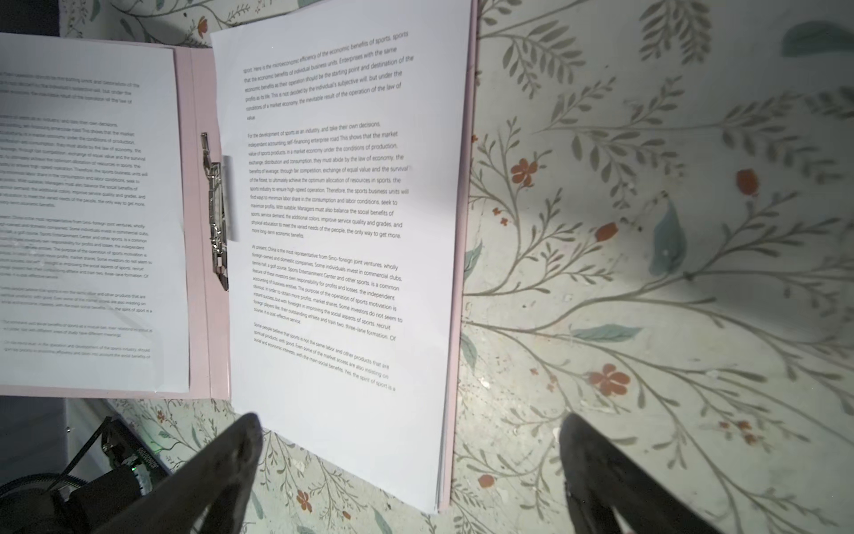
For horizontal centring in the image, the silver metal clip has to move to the right.
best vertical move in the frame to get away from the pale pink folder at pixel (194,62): down
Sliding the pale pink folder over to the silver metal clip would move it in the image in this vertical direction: down.
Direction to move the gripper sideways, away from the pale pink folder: right.
